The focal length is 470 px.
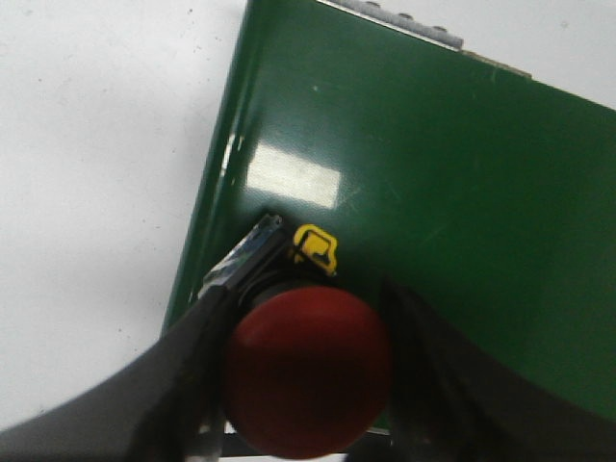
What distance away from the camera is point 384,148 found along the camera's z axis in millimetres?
180

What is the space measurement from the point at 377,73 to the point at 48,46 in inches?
5.96

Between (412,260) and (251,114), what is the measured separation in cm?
8.4

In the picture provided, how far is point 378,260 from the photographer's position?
0.608 ft

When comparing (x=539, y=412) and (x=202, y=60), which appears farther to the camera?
(x=202, y=60)

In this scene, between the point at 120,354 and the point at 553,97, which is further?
the point at 120,354

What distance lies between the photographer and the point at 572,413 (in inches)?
2.68

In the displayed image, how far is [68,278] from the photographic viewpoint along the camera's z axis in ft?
0.757

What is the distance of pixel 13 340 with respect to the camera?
230mm

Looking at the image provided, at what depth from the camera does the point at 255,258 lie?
0.148 meters

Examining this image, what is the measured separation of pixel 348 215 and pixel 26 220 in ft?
0.506

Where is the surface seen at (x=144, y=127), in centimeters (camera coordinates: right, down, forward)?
(-7.9, -4.0, 22.8)

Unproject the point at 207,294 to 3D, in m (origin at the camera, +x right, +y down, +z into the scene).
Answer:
(-0.025, 0.020, 0.115)

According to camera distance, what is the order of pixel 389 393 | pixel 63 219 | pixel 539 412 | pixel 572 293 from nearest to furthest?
pixel 539 412 → pixel 389 393 → pixel 572 293 → pixel 63 219

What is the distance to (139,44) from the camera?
0.732ft

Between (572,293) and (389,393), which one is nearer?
(389,393)

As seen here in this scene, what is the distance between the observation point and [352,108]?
17.5cm

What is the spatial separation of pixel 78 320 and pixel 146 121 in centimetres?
10.3

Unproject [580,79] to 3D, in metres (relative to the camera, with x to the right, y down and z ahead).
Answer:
(0.154, -0.073, 0.269)

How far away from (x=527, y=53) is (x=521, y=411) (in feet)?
0.793

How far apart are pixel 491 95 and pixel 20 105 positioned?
205mm

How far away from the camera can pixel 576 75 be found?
0.268 meters

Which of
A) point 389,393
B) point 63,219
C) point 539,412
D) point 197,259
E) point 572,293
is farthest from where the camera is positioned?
point 63,219
